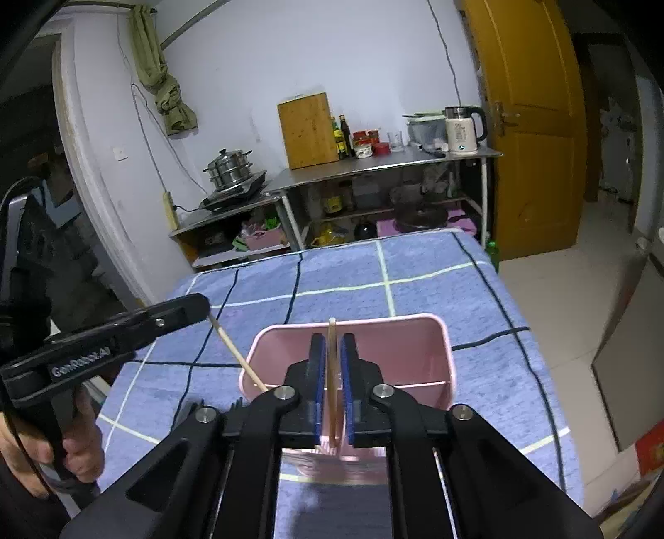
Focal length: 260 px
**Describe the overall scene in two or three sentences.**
A hand-held gripper with dark jaws reaches over a table covered by a blue patterned cloth, where a pink container sits. Behind the table are metal counters against a white wall, holding a pot, bottles, a kettle and other kitchen items. An open yellow-brown door stands on the right, and a hand grips a black handle on the left.

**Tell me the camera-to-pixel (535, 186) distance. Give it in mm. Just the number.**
1040

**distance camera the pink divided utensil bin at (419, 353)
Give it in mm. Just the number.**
191

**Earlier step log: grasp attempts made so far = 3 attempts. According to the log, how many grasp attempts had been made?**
3 attempts

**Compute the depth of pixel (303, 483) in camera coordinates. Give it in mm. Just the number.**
202

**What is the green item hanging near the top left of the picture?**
It is a bunched-up green curtain.

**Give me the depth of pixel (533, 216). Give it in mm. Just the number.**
1149

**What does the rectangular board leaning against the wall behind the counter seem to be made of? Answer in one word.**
Wood

